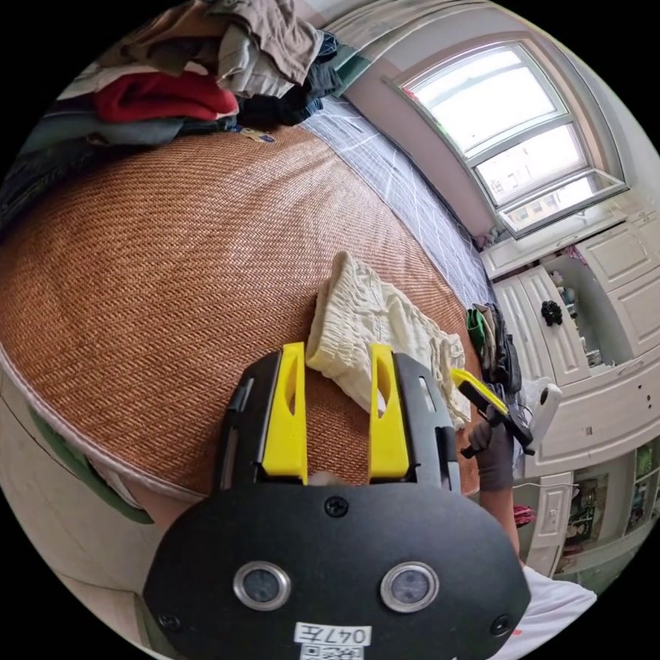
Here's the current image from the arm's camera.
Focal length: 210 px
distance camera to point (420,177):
294 centimeters
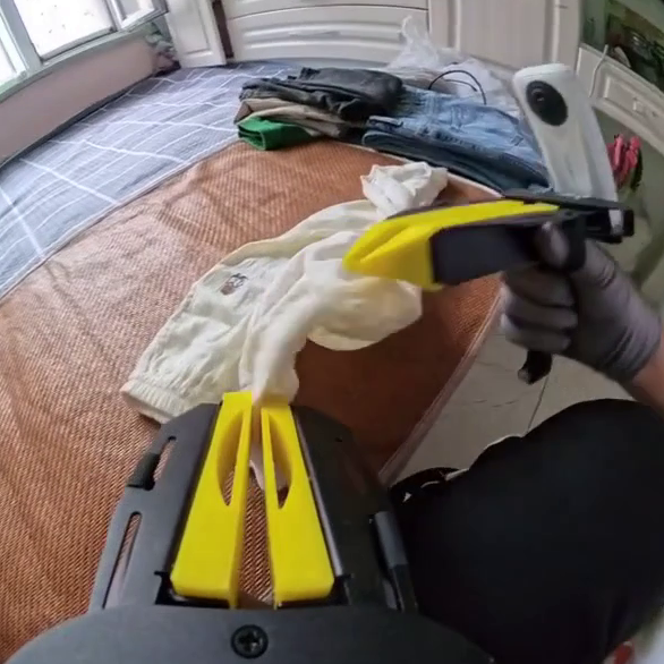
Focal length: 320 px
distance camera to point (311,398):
64 centimeters
